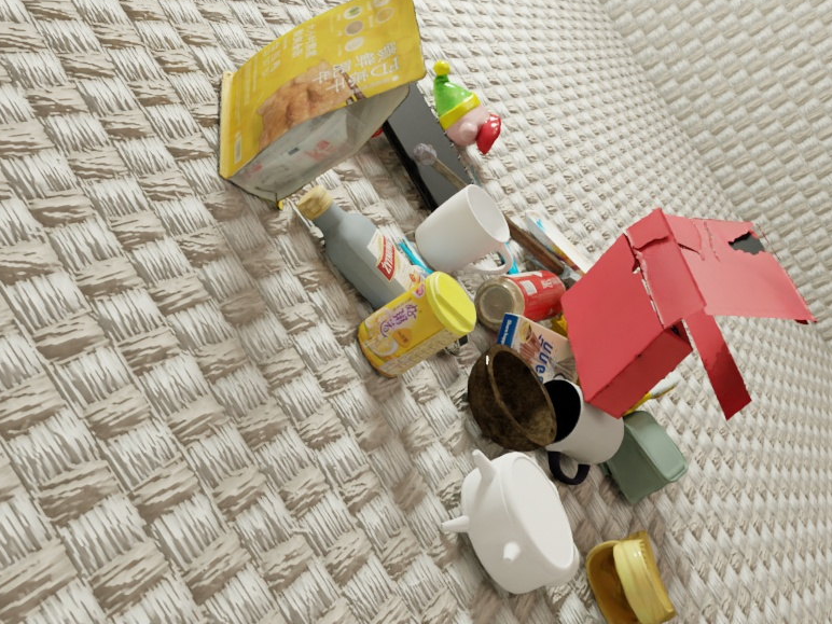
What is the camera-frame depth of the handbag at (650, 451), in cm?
129.4
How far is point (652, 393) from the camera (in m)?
1.34
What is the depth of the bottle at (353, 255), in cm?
101.8
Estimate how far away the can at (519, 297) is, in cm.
126.3
